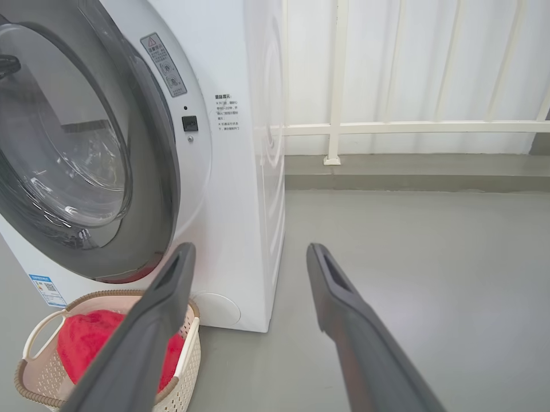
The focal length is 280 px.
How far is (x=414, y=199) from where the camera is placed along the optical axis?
47.56 inches

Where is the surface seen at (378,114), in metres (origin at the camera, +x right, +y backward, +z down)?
(0.447, -1.325, -0.397)

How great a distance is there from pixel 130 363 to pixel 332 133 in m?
1.33

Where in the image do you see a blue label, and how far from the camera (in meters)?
[47, 289], 0.634 meters

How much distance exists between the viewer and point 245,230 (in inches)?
18.72

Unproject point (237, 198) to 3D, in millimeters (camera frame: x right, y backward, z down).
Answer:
(-61, -448, -12)

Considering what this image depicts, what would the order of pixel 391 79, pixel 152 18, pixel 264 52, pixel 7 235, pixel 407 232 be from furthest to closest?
1. pixel 391 79
2. pixel 407 232
3. pixel 7 235
4. pixel 264 52
5. pixel 152 18

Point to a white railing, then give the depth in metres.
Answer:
(334, 126), 1.297 metres

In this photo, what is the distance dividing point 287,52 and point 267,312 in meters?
1.04

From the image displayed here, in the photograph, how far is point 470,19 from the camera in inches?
45.46

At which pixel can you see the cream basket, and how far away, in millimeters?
[190,349], 433 millimeters

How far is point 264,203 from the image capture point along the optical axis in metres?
0.50

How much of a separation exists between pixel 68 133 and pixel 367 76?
1.16m

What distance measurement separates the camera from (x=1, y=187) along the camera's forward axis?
461mm

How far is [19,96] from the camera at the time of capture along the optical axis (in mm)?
432

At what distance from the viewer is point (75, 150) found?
48.5cm

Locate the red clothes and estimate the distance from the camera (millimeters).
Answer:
(87, 343), 447 millimeters

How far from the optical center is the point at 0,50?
37.4cm

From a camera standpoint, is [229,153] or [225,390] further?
[225,390]

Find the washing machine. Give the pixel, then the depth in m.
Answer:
(242, 199), 0.448 m

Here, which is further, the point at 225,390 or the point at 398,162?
the point at 398,162

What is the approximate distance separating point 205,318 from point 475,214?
1.02 metres
